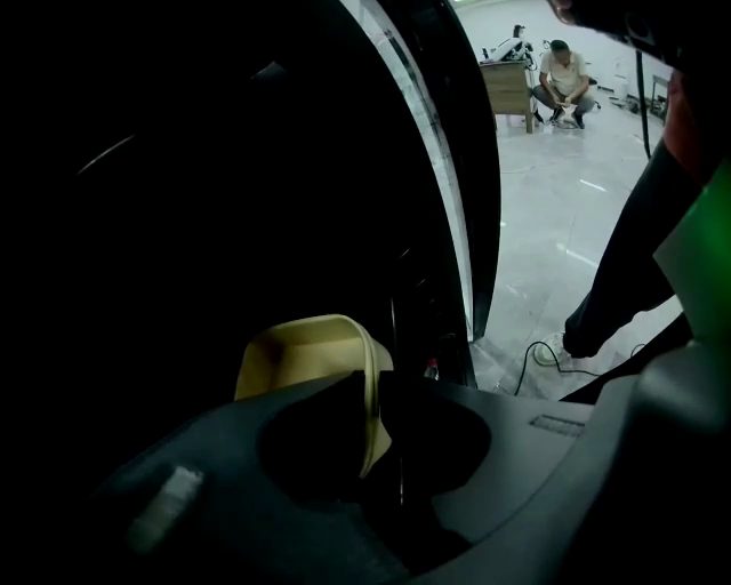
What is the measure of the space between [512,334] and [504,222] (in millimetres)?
643

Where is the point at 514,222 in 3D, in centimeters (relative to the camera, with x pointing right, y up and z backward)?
(83.6, 37.8, -77.1)

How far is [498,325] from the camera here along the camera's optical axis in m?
0.623

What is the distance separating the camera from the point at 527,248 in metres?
0.682

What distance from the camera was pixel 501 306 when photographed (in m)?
0.646

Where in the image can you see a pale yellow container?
[303, 353]

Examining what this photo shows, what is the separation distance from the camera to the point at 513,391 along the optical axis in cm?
48.2

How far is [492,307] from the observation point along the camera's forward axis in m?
0.664

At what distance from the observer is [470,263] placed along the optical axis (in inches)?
9.88

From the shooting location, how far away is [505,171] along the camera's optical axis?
95.9 cm

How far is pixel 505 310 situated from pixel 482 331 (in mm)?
182

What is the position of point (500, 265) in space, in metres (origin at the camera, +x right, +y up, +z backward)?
(0.655, 0.113, -0.722)

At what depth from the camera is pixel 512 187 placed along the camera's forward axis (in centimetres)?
86.7
